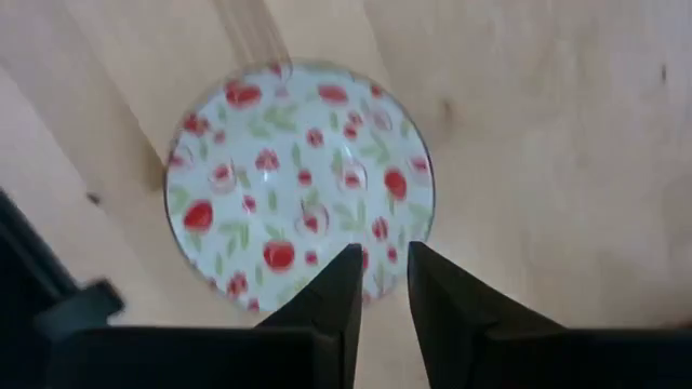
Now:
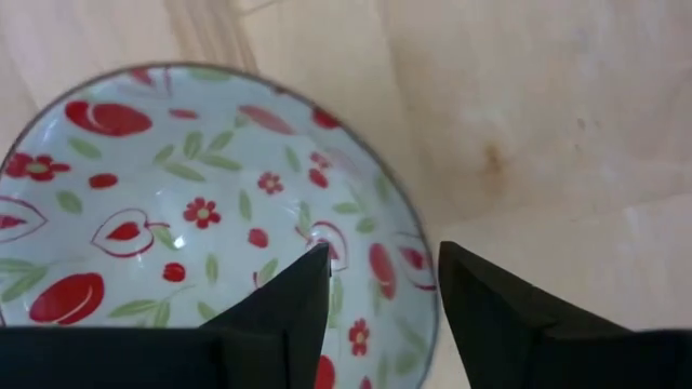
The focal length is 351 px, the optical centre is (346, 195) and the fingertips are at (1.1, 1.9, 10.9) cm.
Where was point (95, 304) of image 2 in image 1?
[209, 221]
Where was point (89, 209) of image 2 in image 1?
[209, 157]
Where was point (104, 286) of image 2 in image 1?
[212, 210]
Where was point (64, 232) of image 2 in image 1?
[198, 172]
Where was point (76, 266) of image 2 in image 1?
[200, 194]
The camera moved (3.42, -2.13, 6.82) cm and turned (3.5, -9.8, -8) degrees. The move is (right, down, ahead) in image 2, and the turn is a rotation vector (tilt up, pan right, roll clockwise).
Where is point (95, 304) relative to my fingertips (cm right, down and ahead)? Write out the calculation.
In image 1: (209, 221)
Lens distortion: small
With the camera's turn undone = (209, 221) rotated by (-3.5, 9.8, 8) degrees = (270, 226)
Disparity in x = 270 - 95 = 175 px
Pixels from centre = 270 - 346 = -76 px
Depth = (focal length * move right - pixels from centre * move ahead) / disparity = (351 * 3.42 - (-76) * 6.82) / 175 = (1200.42 - (-518.32)) / 175 = 1718.74 / 175 = 9.8 cm
Right of the camera = (x - centre x) * depth / focal length = (95 - 346) * 9.8 / 351 = -7.0 cm
Down from the camera = (y - centre y) * depth / focal length = (304 - 195) * 9.8 / 351 = 3.0 cm
Offset = (right, down, depth) - fingertips = (-7.0, 3.0, 9.8) - (1.1, 1.9, 10.9) = (-8.1, 1.1, -1.1) cm
Would the fingertips close on that exact spot? no
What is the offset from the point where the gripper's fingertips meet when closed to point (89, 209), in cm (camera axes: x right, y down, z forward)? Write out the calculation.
In image 1: (209, 157)
Lens distortion: small
With the camera's turn undone = (209, 157) rotated by (-3.5, 9.8, 8) degrees = (280, 166)
Disparity in x = 280 - 89 = 191 px
Pixels from centre = 280 - 346 = -66 px
Depth = (focal length * move right - pixels from centre * move ahead) / disparity = (351 * 3.42 - (-66) * 6.82) / 191 = (1200.42 - (-450.12)) / 191 = 1650.54 / 191 = 8.6 cm
Right of the camera = (x - centre x) * depth / focal length = (89 - 346) * 8.6 / 351 = -6.3 cm
Down from the camera = (y - centre y) * depth / focal length = (209 - 195) * 8.6 / 351 = 0.3 cm
Offset = (right, down, depth) - fingertips = (-6.3, 0.3, 8.6) - (1.1, 1.9, 10.9) = (-7.4, -1.6, -2.3) cm
Would the fingertips close on that exact spot? no
